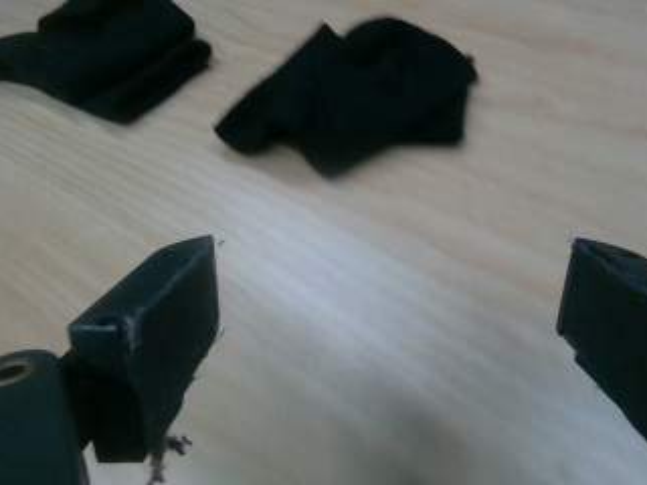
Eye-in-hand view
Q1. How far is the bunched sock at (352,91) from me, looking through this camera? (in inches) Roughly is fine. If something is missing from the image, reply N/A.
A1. 8 inches

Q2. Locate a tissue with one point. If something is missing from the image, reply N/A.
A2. N/A

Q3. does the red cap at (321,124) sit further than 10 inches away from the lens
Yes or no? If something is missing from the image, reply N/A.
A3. N/A

